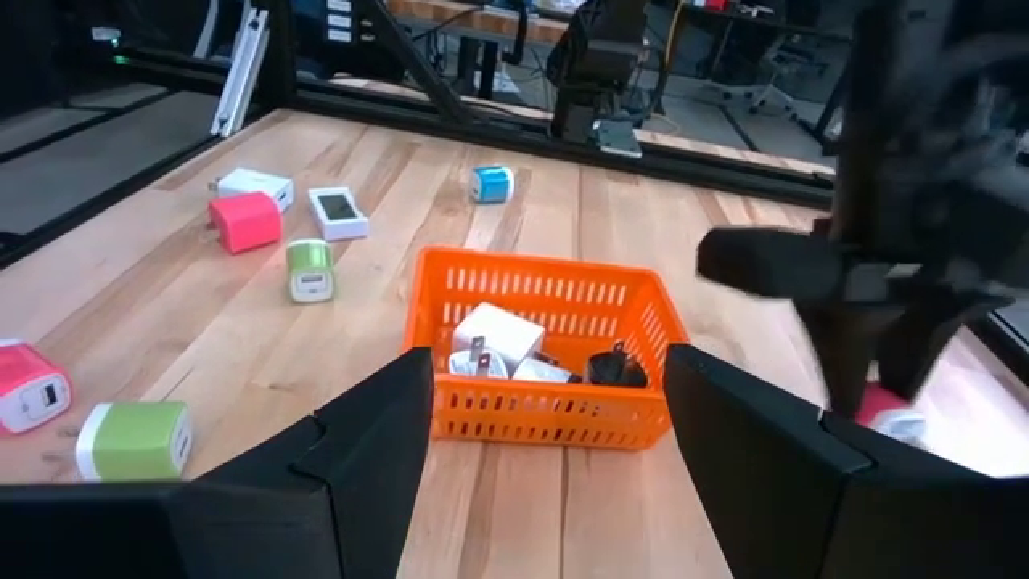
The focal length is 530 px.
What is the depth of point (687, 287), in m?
0.445
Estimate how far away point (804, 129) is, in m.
3.603
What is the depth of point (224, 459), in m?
0.252
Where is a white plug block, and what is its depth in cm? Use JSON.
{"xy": [512, 335], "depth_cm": 30.5}
